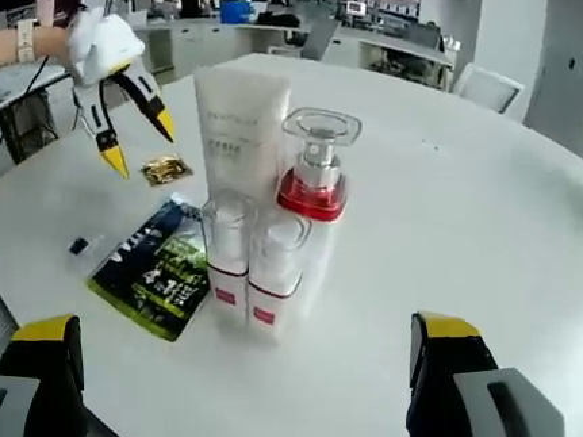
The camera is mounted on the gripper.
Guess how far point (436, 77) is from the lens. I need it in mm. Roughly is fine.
Approx. 2694 mm
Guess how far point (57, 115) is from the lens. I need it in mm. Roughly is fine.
Approx. 1381 mm
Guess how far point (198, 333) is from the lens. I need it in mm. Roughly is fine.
Approx. 214 mm
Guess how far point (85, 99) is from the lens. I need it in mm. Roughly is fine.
Approx. 235 mm
